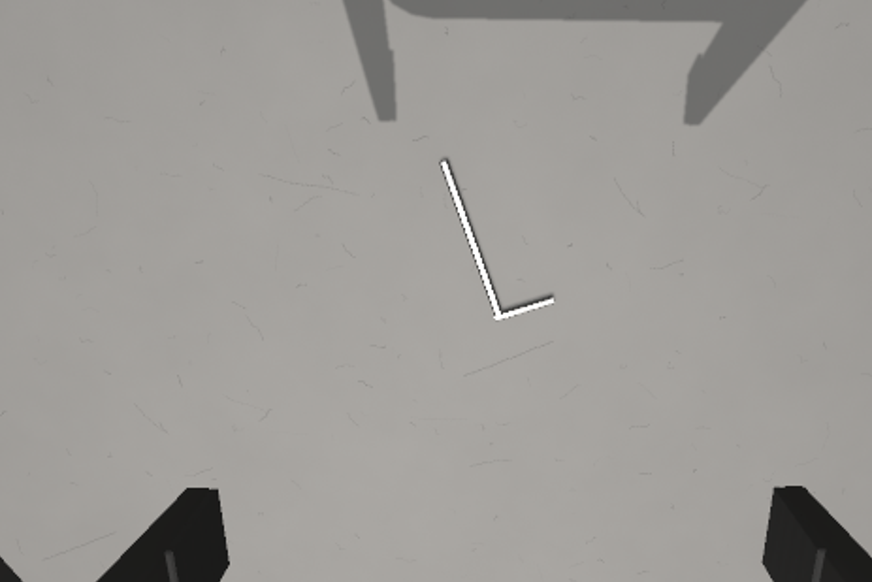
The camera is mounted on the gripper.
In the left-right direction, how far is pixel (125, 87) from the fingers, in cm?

Left 15.3 cm.

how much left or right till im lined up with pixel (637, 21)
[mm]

Right 56 mm.

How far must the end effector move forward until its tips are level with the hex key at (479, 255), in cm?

Roughly 16.8 cm.

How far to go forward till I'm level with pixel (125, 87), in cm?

Roughly 17.2 cm.

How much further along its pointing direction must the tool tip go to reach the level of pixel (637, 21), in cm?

Roughly 16.9 cm.

